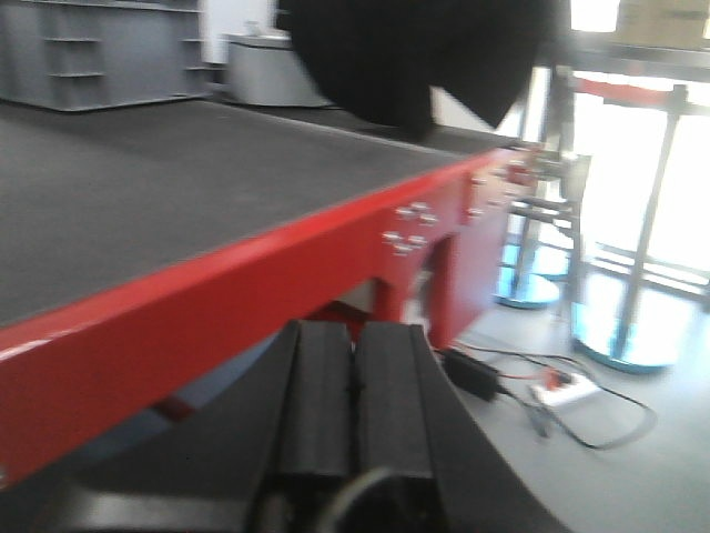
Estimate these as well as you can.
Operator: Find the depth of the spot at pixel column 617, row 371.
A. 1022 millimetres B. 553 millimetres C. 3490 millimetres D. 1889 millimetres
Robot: D.
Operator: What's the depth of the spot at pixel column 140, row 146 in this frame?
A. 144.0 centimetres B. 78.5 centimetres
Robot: B.
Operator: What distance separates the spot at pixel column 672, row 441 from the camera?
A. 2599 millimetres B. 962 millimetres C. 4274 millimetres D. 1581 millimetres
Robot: D.
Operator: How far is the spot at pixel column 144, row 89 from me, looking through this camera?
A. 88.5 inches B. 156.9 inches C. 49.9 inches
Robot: C.
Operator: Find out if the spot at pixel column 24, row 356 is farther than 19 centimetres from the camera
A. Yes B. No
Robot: A.
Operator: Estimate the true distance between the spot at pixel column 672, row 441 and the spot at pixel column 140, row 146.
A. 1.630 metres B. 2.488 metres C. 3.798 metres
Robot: A.
